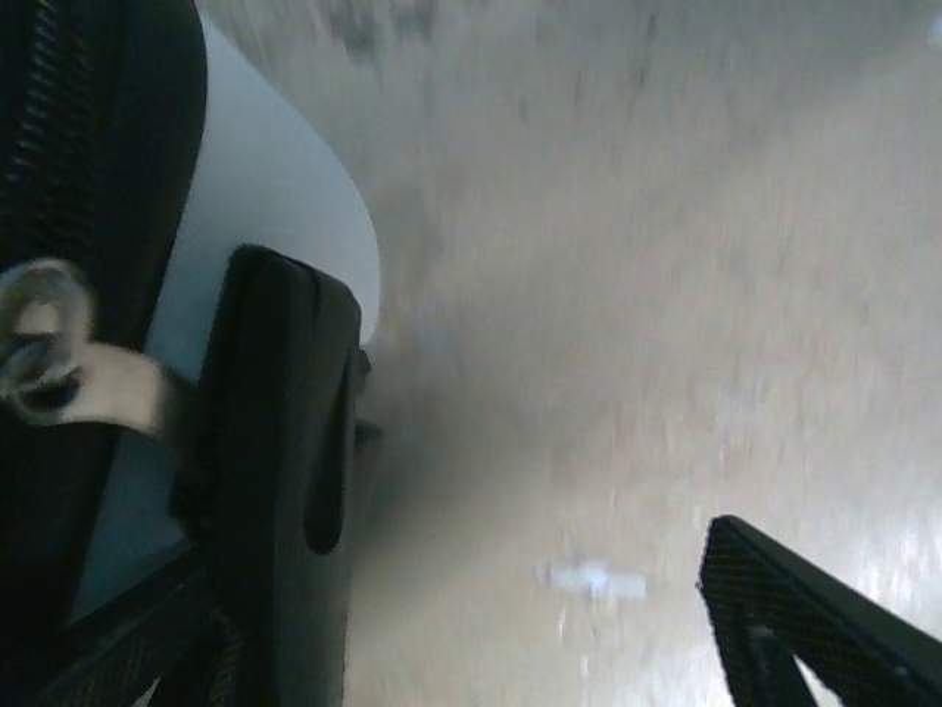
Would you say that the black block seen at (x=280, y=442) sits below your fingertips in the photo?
No.
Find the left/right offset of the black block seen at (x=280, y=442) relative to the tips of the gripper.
My estimate is 2.7 cm to the left.
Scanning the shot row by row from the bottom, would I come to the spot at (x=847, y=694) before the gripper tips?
Yes.
